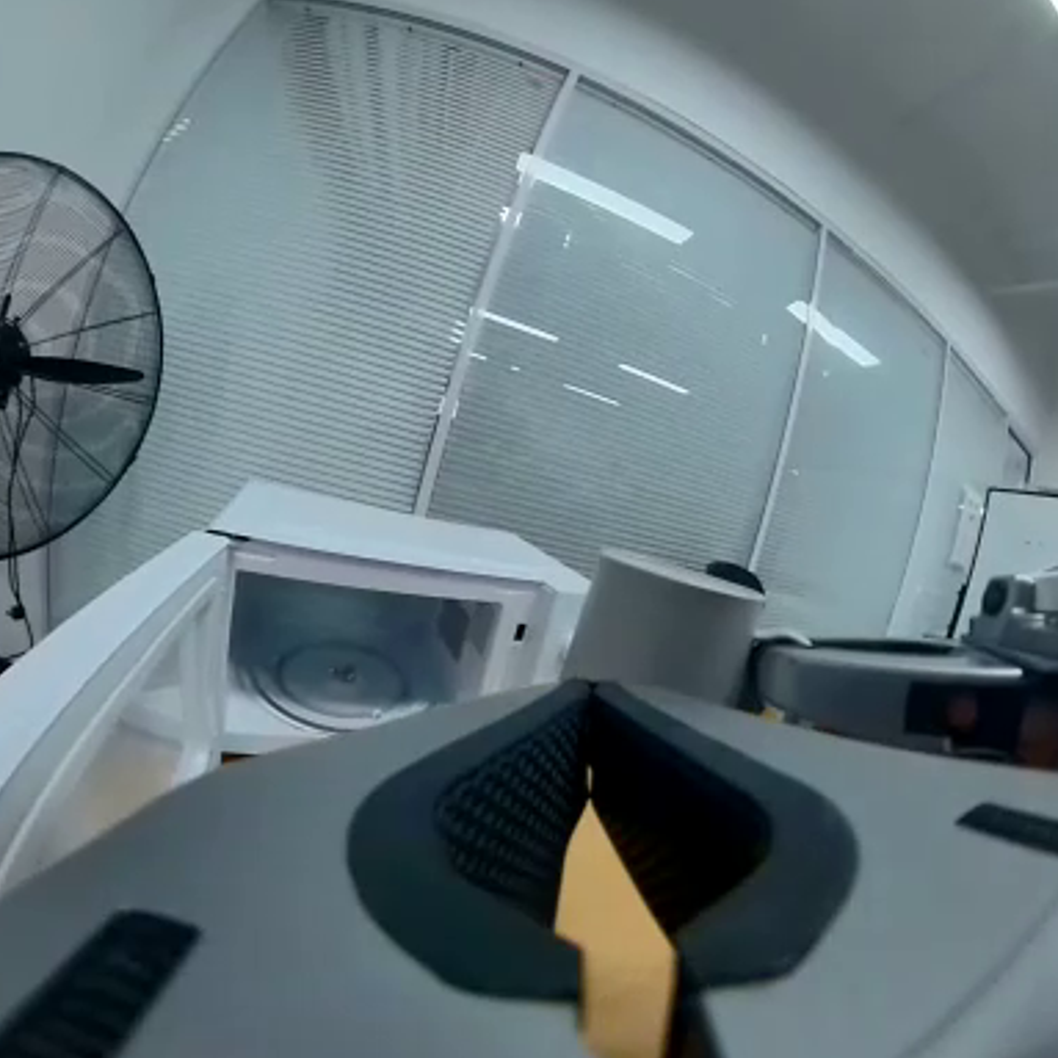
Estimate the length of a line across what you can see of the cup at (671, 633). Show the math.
Physical size ≈ 7.2 cm
Endpoints: (581, 609), (746, 654)
Apparent size = √((746 - 581)² + (654 - 609)²) = 171 px
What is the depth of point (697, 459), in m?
1.27
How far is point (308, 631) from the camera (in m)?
0.53
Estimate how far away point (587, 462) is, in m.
1.16
